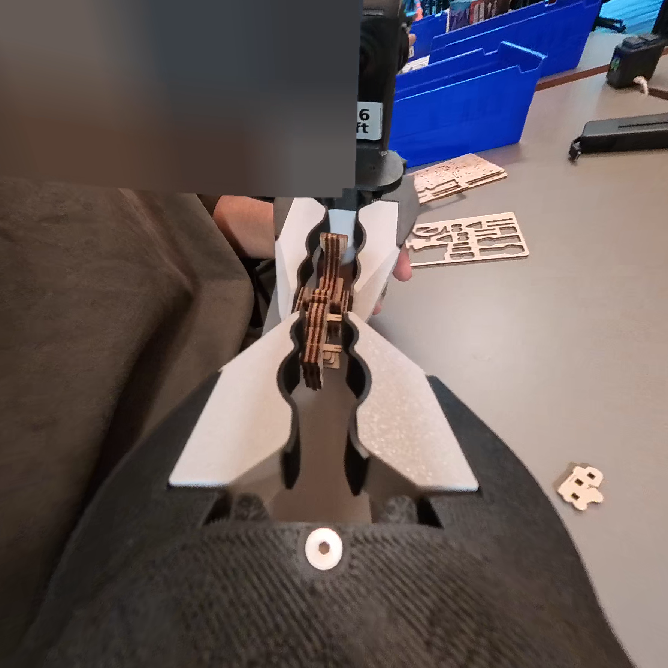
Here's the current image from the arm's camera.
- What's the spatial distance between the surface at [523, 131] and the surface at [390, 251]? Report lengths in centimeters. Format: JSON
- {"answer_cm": 53.5}
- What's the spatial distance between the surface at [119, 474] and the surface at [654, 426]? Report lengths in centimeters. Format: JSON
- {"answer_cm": 26.9}
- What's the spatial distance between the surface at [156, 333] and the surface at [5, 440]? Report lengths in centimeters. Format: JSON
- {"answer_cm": 10.5}
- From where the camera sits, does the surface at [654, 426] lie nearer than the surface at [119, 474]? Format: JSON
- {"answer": false}
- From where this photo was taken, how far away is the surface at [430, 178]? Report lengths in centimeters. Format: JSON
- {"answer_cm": 46.6}
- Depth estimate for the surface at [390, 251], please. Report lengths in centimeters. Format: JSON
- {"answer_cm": 17.8}
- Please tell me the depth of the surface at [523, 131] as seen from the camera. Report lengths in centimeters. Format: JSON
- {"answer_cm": 52.5}
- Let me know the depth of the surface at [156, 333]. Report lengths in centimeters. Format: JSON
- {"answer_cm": 22.2}
